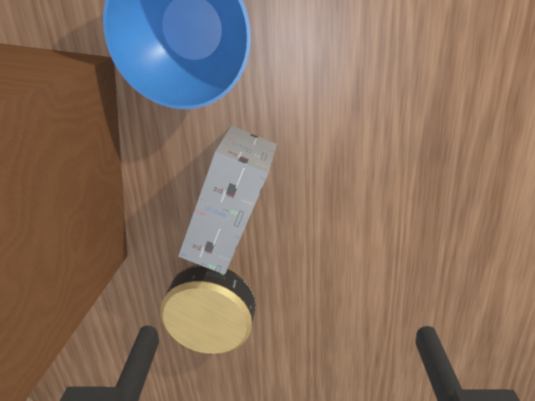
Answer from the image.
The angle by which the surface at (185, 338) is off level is 0 deg.
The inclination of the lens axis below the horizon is 62 deg.
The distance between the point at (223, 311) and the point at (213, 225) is 10.4 cm.
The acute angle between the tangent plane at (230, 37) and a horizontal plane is 49 deg.
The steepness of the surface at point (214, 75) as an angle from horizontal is 52 deg.
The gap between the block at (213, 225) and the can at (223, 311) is 3.4 cm.
